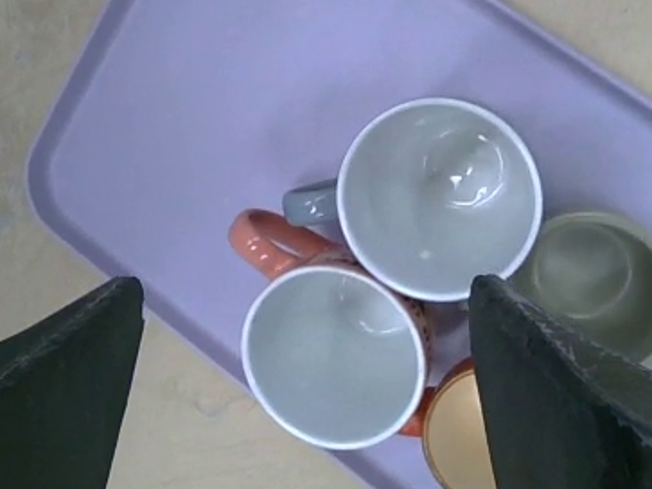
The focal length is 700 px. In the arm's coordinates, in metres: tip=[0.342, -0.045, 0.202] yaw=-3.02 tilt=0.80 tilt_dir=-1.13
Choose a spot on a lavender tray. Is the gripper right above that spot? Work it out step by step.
Lavender tray: pixel (272, 17)
Going straight down, the gripper lands at: (440, 198)
Offset right in the image ~ -0.080 m
Offset up in the image ~ 0.083 m
Image right, in the arm's axes = (cos(yaw), sin(yaw)) = (cos(-3.02), sin(-3.02)) = (-0.993, -0.121)
Image up, in the arm's axes = (-sin(yaw), cos(yaw)) = (0.121, -0.993)
Move = offset right * image right + offset up * image up = -0.080 * (-0.993, -0.121) + 0.083 * (0.121, -0.993) = (0.089, -0.073) m
Goal = tip + move = (0.342, -0.045) + (0.089, -0.073) = (0.431, -0.118) m
Length of the move = sqrt(0.089**2 + (-0.073)**2) = 0.115 m
Lined up (within 0.02 m)? 0.115 >= 0.02, so no
